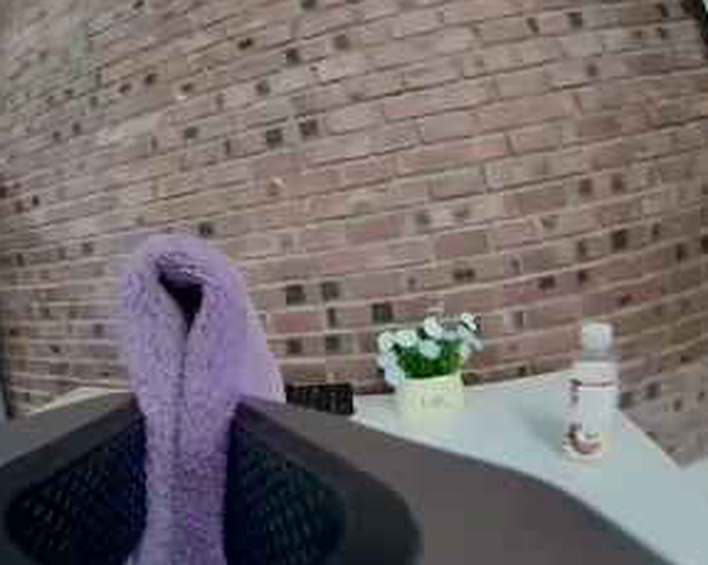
[request] What is the depth value of the cloth near <183, 428>, in centimetres?
[reply] I'd say 8.5 cm.
[request] What is the depth value of the spot at <299, 43>, in centimetres?
[reply] I'd say 74.2 cm.
[request] What is the depth value of the spot at <432, 50>, in centimetres?
[reply] I'd say 75.5 cm.
[request] What is the depth value of the spot at <487, 457>, in centimetres?
[reply] I'd say 58.5 cm.
[request] What is the depth value of the spot at <341, 277>, in centimetres?
[reply] I'd say 83.0 cm.
[request] What is the depth value of the spot at <511, 363>, in centimetres?
[reply] I'd say 86.4 cm.
[request] How far into the scene is the spot at <334, 99>, counting from the camera, in centimetres?
[reply] The spot at <334, 99> sits about 76.7 cm away.
